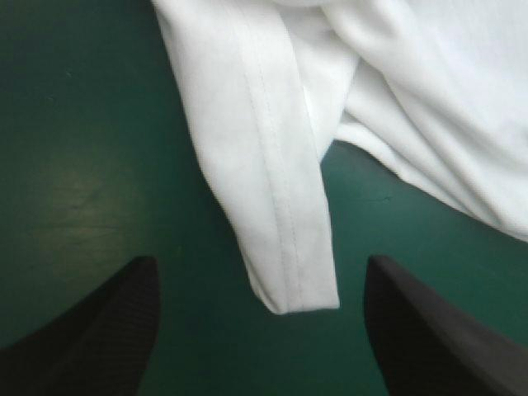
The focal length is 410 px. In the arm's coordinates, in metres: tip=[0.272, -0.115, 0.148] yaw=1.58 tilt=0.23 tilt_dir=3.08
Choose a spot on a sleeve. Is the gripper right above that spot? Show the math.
Sleeve: at (284, 239)
Spot straight below the gripper: (262, 240)
Error right in the image ≈ 0.009 m
Error up in the image ≈ 0.000 m
Image right, in the arm's axes = (cos(yaw), sin(yaw)) = (cos(1.58), sin(1.58)) = (-0.009, 1.000)
Image up, in the arm's axes = (-sin(yaw), cos(yaw)) = (-1.000, -0.009)
Move = error right * image right + error up * image up = 0.009 * (-0.009, 1.000) + 0.000 * (-1.000, -0.009) = (0.000, 0.009) m
Goal = tip + move = (0.272, -0.115) + (0.000, 0.009) = (0.272, -0.106) m
Length of the move = sqrt(0.000^2 + 0.009^2) = 0.009 m
Lined up (within 0.02 m)? 0.009 < 0.02, so yes
